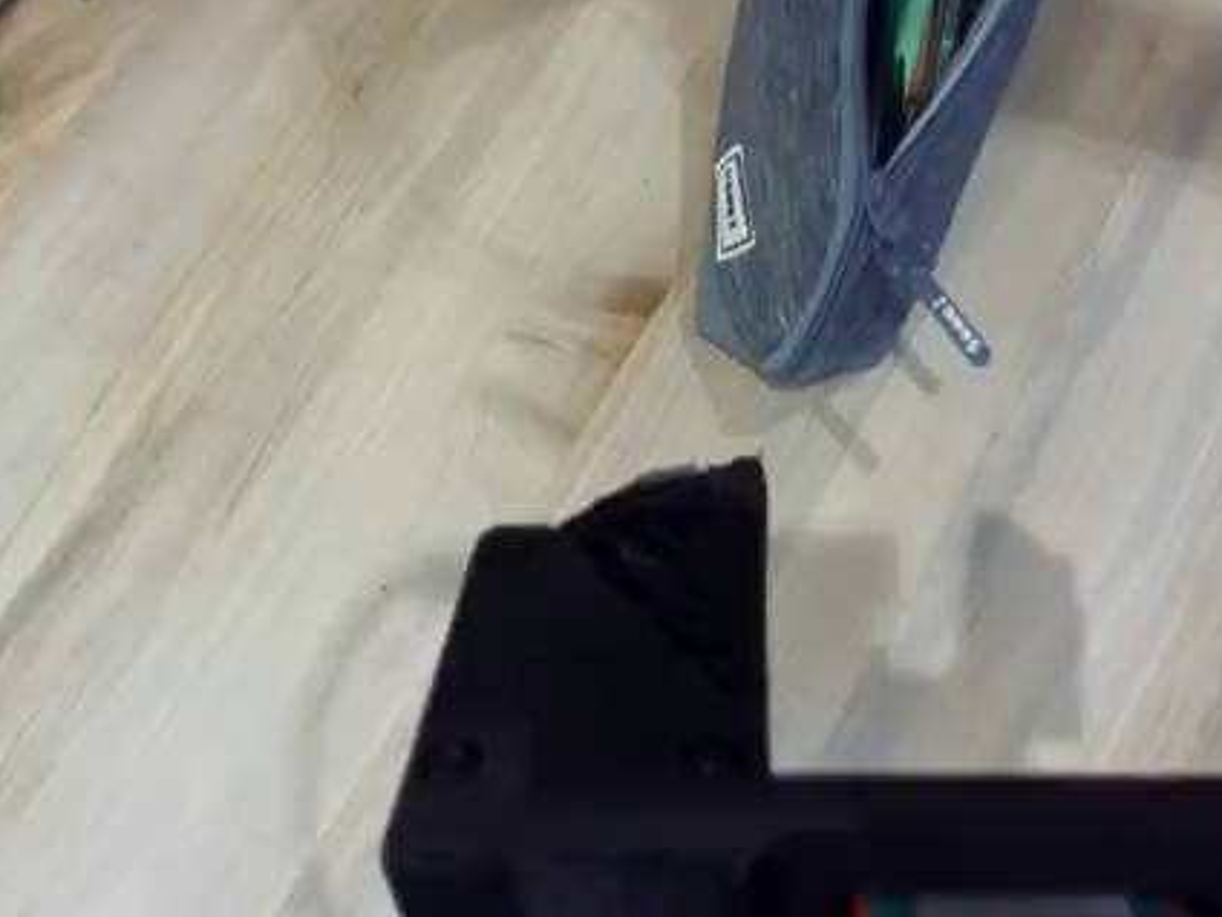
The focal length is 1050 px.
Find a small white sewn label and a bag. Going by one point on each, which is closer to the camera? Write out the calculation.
Small white sewn label: pixel (736, 240), depth ≈ 37.0 cm
Bag: pixel (845, 162), depth ≈ 32.7 cm
Depths: 32.7 < 37.0
Answer: bag
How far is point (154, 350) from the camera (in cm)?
38.8
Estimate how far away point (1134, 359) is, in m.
0.421
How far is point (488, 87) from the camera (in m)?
0.418
